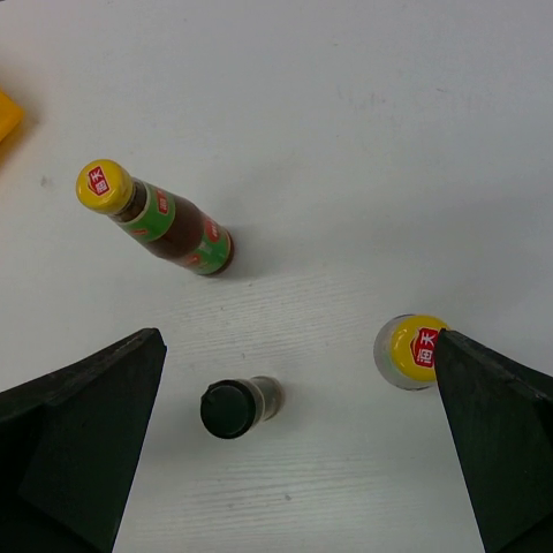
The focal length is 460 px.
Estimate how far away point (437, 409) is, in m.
0.39
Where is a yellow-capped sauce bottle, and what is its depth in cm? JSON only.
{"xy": [167, 224], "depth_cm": 32.4}
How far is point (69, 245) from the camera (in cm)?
48.4
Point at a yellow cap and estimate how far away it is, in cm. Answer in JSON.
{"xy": [104, 181], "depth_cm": 27.2}
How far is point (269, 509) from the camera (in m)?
0.40
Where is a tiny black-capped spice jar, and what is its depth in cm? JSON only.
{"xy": [234, 406], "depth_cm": 31.7}
